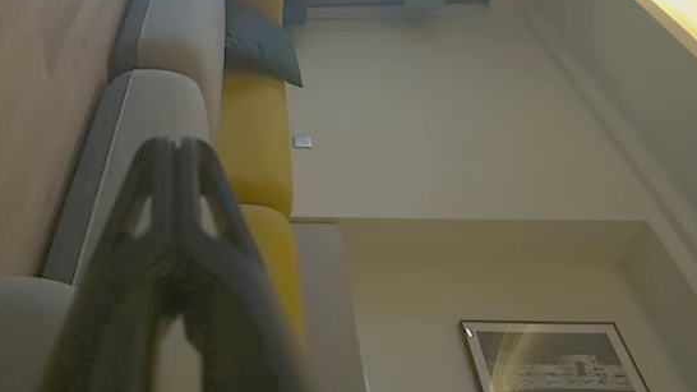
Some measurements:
Prompt: Tell me if the surface at column 448, row 296 is farther away than the surface at column 179, row 90.
Response: yep

Prompt: The surface at column 49, row 127 or the surface at column 255, row 32: which one is farther away from the camera?
Response: the surface at column 255, row 32

Prompt: What's the depth of the surface at column 614, row 280 in this frame?
Response: 3.17 m

